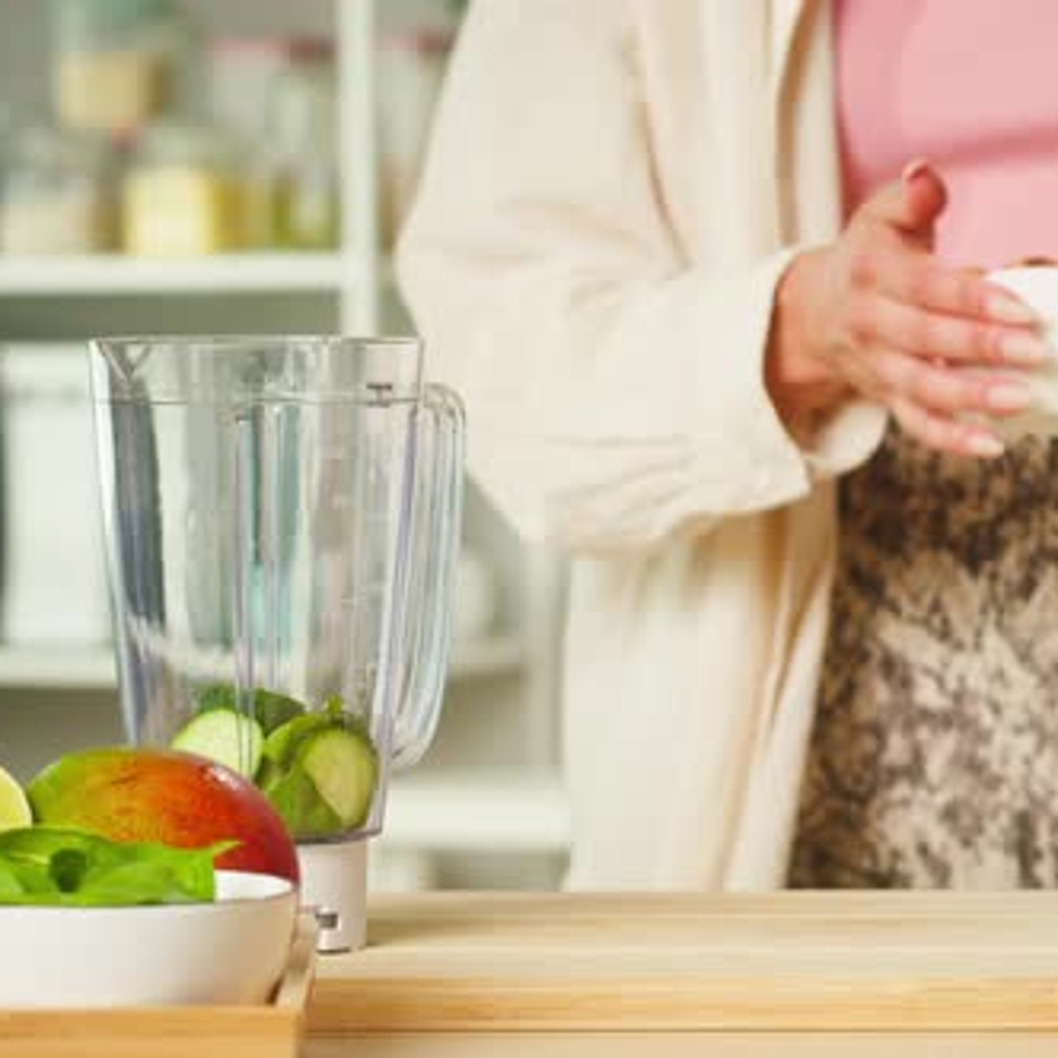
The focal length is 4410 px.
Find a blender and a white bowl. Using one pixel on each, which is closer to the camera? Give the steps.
Blender: at (285, 568), depth ≈ 194.5 cm
White bowl: at (100, 951), depth ≈ 157.9 cm
Comparison: 157.9 < 194.5
Answer: white bowl
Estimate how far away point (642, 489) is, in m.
2.394
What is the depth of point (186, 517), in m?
1.926
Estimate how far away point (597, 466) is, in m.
2.399
